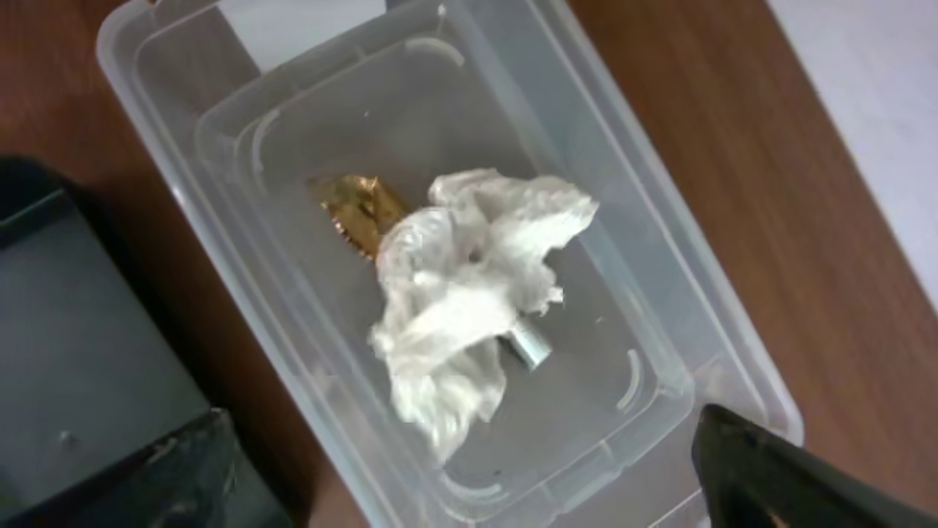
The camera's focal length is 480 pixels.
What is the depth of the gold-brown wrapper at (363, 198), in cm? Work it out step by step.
Real size ≈ 3.8 cm
Opposite edges: (336, 225), (380, 182)
Size in pixels = √((380 − 336)² + (225 − 182)²) = 62 px
Distance from the camera = focal length × real size / size in pixels = 480 × 3.8 / 62 = 29.4 cm
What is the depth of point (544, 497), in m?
0.307
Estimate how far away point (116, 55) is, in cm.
19.8
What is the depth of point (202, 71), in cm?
24.5
